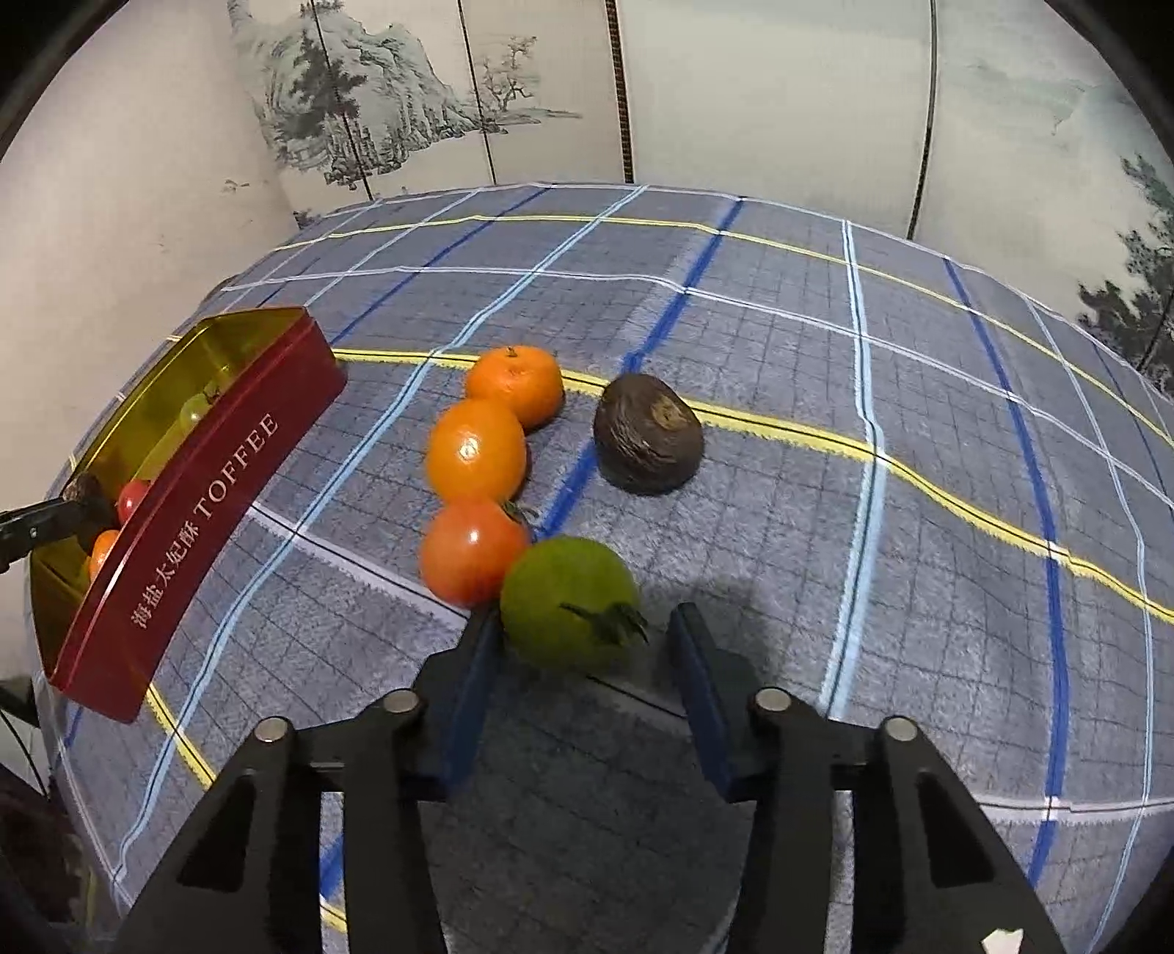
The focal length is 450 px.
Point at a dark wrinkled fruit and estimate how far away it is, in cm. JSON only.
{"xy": [650, 442], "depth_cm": 13.7}
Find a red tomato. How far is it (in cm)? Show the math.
Position in the image: (475, 541)
Opposite edges: (440, 598), (498, 503)
Size in pixels = √((498 − 440)² + (598 − 503)²) = 111 px
Actual size ≈ 3.1 cm
Distance from the camera = focal length × actual size ÷ size in pixels = 450 × 3.1 ÷ 111 = 12.6 cm
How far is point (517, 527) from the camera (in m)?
0.12
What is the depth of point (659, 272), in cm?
25.1
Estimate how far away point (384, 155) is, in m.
0.94
